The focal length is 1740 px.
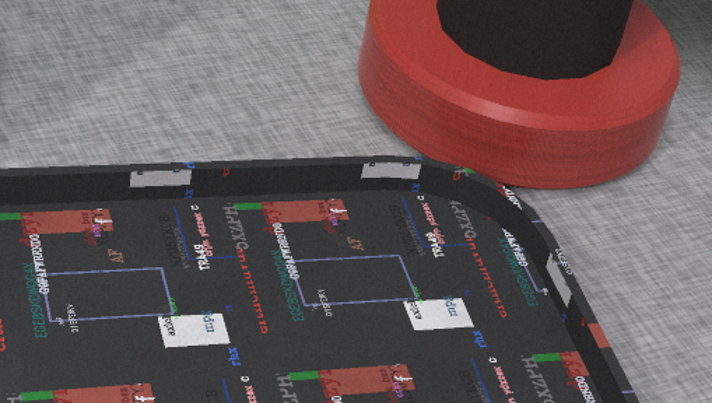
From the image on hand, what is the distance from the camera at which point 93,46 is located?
0.678 m

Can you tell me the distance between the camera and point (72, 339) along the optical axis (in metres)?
0.549

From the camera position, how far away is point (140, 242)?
589 mm

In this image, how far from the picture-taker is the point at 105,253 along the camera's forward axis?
0.582m

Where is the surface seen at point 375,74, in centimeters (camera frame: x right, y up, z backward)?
(0.7, 4.8, -66.3)

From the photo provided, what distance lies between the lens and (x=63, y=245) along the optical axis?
0.582 m

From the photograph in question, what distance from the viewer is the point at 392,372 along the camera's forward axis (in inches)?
22.06

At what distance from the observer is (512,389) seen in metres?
0.563

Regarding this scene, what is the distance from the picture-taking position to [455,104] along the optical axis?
634 millimetres

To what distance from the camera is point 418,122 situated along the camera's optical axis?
0.648m
